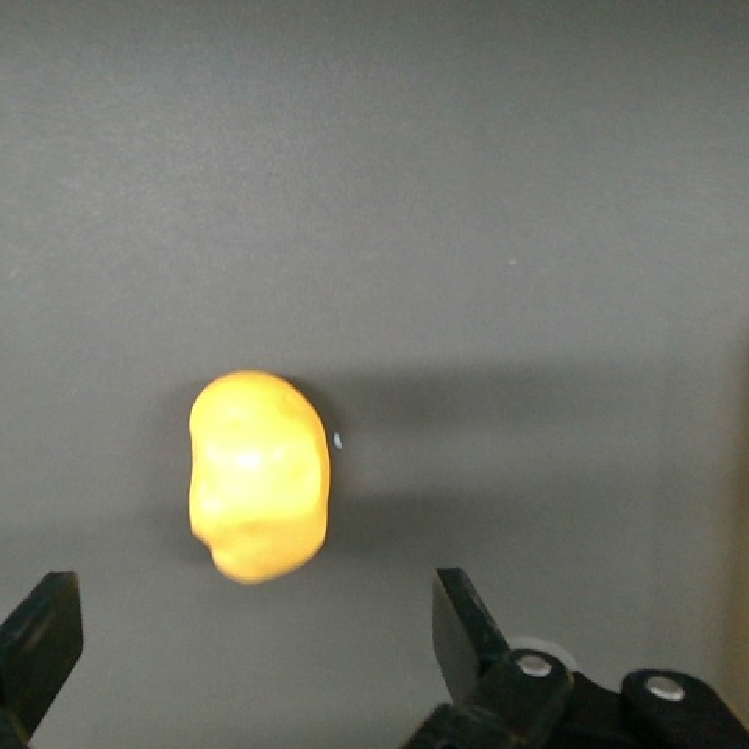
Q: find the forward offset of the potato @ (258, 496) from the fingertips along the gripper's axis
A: 9.0 centimetres
